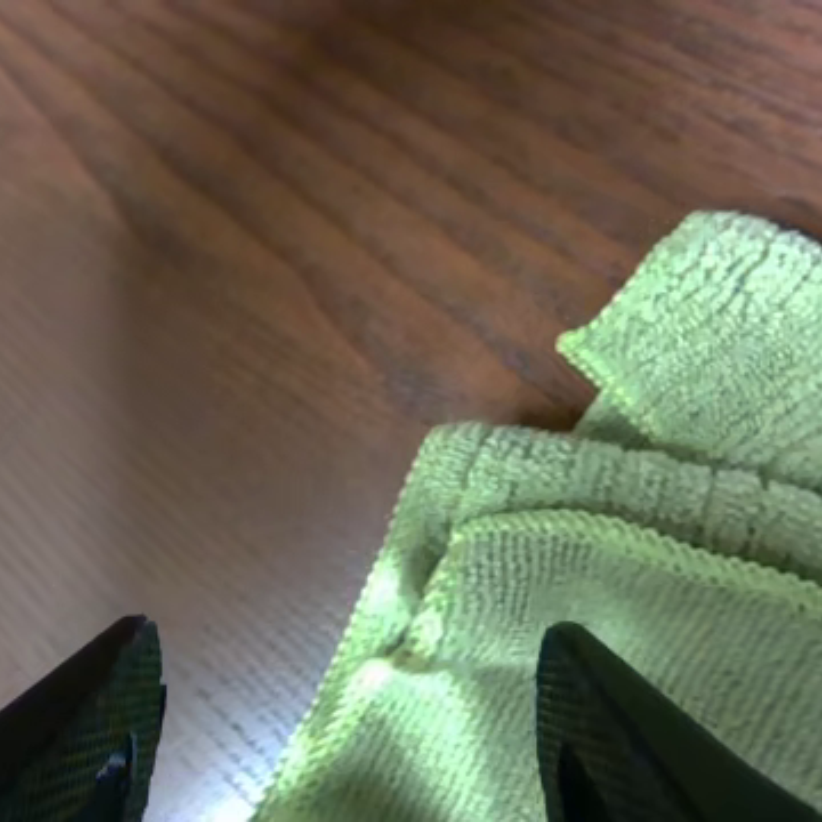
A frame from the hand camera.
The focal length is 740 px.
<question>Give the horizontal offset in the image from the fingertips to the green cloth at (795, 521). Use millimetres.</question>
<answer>right by 70</answer>
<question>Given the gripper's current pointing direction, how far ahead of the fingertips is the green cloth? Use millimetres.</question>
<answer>25</answer>
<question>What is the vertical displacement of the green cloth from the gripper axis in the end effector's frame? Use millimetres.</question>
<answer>up by 8</answer>
